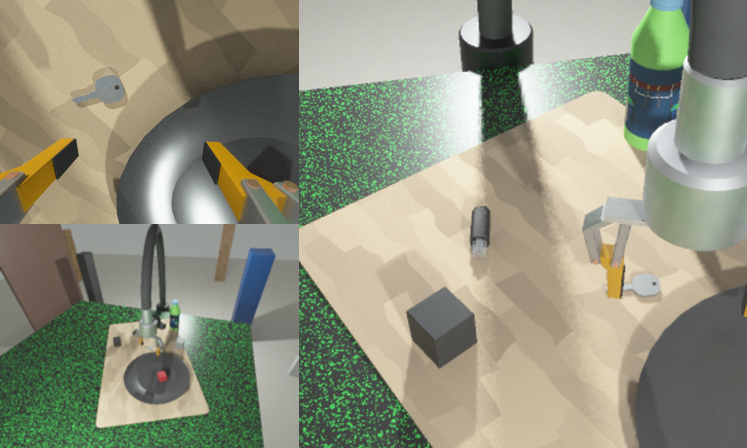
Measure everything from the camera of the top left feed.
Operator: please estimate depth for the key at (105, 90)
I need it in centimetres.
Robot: 12.3 cm
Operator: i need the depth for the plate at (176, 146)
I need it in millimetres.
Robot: 128 mm
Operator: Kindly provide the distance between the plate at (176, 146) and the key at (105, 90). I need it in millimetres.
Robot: 79 mm
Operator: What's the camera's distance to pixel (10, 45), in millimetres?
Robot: 117 mm
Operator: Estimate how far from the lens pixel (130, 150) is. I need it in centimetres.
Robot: 14.4 cm
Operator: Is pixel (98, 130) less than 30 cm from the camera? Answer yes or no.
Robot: Yes
